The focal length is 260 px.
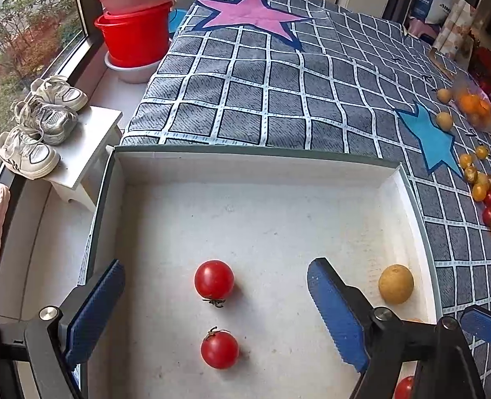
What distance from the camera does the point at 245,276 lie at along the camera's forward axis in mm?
149

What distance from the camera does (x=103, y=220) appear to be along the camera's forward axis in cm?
12.3

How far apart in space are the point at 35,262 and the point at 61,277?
0.368ft

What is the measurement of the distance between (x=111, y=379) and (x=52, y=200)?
81.6cm

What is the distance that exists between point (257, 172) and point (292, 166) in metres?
0.024

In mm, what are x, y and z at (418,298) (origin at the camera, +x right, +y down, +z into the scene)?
(125, 70, 144)

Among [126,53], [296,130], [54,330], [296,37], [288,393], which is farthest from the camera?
[126,53]

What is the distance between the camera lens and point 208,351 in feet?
0.368

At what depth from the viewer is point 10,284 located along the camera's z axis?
0.475m

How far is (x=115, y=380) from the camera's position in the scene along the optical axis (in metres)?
0.104

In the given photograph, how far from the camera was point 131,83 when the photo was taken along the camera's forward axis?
0.974m

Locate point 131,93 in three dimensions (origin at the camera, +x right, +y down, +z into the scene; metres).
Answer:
(-0.473, -0.447, 0.954)

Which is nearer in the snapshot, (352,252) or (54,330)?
(54,330)

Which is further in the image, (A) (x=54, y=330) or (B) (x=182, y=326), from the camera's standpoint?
(B) (x=182, y=326)

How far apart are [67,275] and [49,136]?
40.3cm

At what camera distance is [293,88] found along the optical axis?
250 mm

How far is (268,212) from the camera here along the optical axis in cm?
17.2
